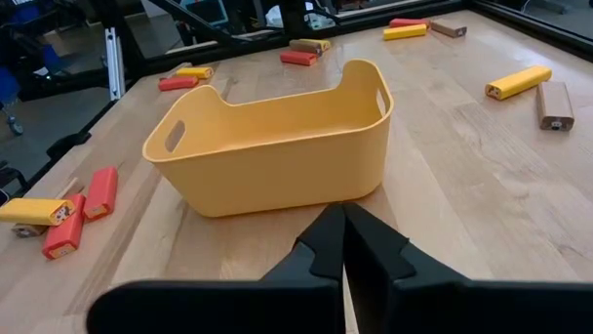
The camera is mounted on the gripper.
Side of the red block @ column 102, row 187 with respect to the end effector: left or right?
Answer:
For the red block @ column 102, row 187, it's left.
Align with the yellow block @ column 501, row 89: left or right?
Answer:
From what I can see, right.
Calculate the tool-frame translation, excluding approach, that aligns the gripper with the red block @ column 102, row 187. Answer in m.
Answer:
Shift 0.236 m left and 0.090 m down.
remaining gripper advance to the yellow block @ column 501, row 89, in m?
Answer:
0.258 m forward.
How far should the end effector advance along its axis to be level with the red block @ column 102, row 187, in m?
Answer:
Roughly 0.206 m ahead of the tips.
